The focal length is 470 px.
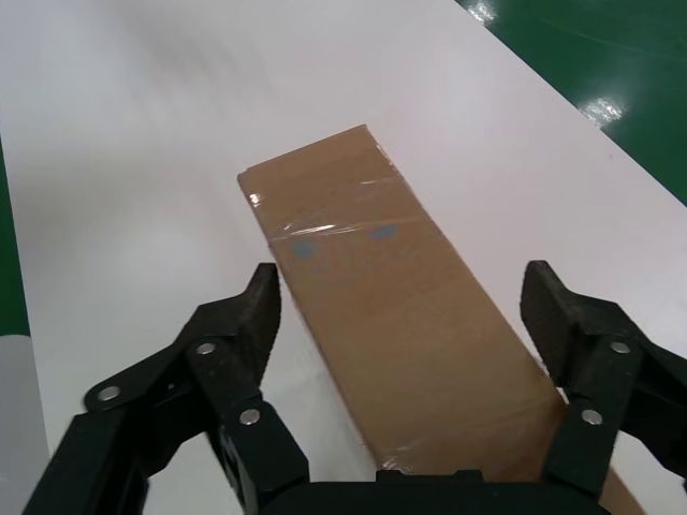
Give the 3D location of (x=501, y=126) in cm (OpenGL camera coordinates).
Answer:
(16.3, 13.5, -47.2)

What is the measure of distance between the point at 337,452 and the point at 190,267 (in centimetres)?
21.3

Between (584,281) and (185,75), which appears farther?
(185,75)

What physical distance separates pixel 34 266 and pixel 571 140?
535 millimetres

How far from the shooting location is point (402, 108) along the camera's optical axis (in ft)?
1.646

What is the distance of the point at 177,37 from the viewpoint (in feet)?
2.002

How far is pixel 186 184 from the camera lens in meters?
0.489

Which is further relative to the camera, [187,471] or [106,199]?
[106,199]

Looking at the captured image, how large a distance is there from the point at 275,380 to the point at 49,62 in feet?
1.700

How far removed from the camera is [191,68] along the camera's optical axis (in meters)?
0.576

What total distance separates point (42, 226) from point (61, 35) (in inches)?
12.10

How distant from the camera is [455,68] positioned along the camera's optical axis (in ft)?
1.711

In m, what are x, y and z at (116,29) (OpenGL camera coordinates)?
(-0.295, 0.297, -0.629)

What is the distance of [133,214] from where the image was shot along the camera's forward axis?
478 mm

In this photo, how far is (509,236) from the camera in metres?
0.409

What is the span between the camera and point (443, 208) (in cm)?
43.3
